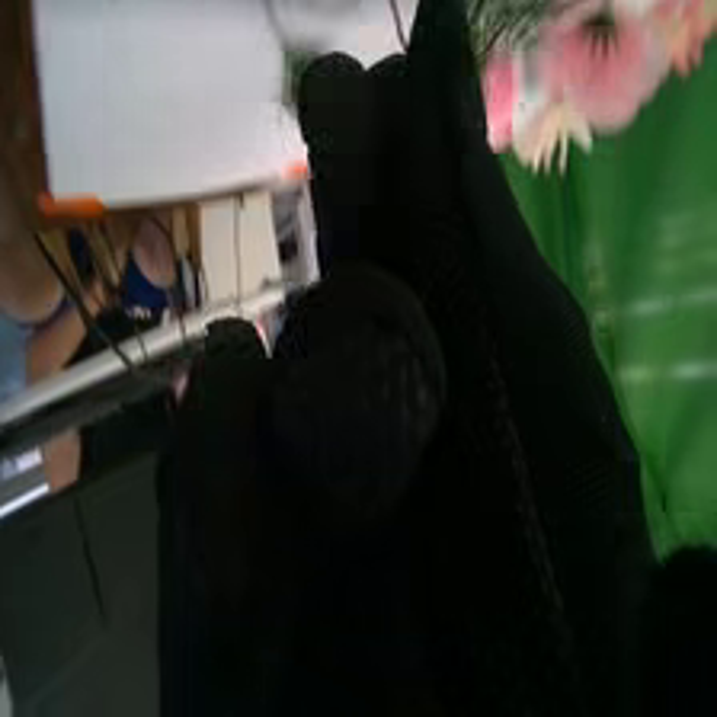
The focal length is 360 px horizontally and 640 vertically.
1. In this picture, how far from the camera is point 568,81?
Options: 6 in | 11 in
6 in
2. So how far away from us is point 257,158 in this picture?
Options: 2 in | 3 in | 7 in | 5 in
7 in
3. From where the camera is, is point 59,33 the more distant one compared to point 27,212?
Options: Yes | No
No
